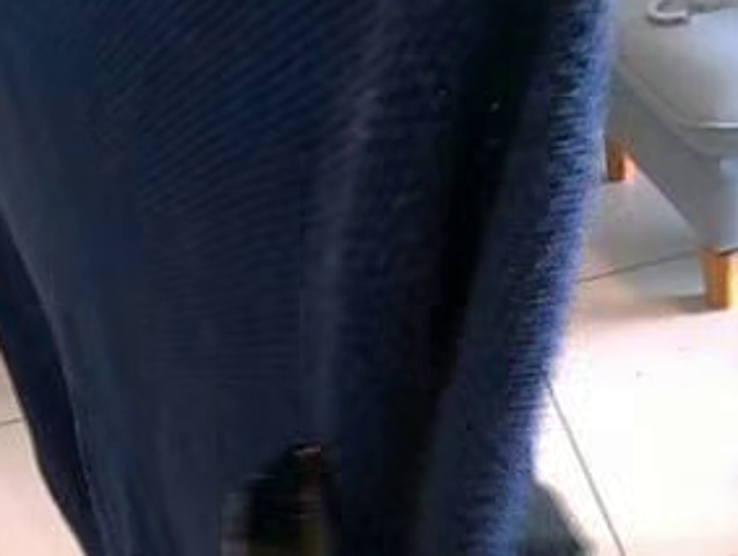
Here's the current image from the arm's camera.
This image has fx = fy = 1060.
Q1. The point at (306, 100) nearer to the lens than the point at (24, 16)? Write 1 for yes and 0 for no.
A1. 1

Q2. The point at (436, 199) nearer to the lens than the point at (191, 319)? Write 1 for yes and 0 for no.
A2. 1

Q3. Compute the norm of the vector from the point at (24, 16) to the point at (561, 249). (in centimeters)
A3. Roughly 7.7 centimeters.

